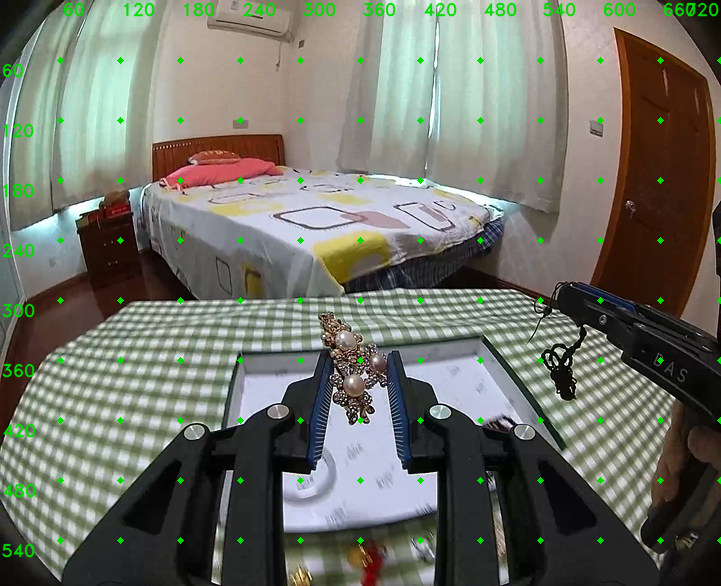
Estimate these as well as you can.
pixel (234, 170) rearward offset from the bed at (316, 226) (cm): 109.9
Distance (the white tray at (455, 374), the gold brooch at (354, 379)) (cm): 27.4
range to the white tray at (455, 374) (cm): 34.2
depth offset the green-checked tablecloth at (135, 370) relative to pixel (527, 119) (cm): -88.7
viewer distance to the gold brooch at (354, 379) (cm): 11.1
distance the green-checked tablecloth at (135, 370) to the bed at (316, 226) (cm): 51.9
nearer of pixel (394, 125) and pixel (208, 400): pixel (208, 400)
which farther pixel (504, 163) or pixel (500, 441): pixel (504, 163)
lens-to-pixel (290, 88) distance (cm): 222.1
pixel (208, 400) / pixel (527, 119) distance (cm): 183.7
